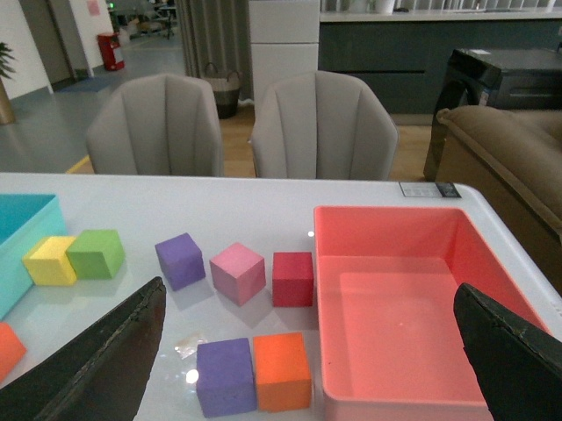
Query: Looking down the gripper's axis, how far ahead of the tips is the block @ (284, 379)?
Result: 16.0 cm.
Query: Please give the horizontal and the vertical move that line up the jaws with the block @ (284, 379).
Result: Left by 0.6 cm, down by 27.2 cm.
